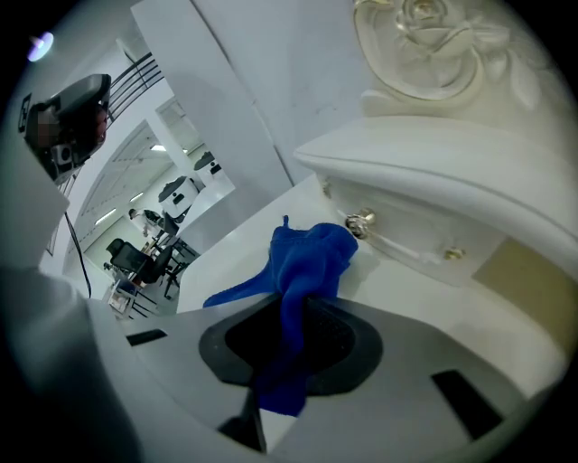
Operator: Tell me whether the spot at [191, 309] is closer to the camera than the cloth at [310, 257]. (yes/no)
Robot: no
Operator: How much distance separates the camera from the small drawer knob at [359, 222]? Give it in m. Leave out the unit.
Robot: 0.098
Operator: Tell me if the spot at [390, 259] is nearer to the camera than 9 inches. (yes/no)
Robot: yes
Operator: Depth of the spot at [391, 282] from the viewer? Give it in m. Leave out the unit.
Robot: 0.096
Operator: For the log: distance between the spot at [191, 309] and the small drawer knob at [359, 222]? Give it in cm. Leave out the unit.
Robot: 26.1
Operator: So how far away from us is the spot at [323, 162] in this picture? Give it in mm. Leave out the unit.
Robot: 94
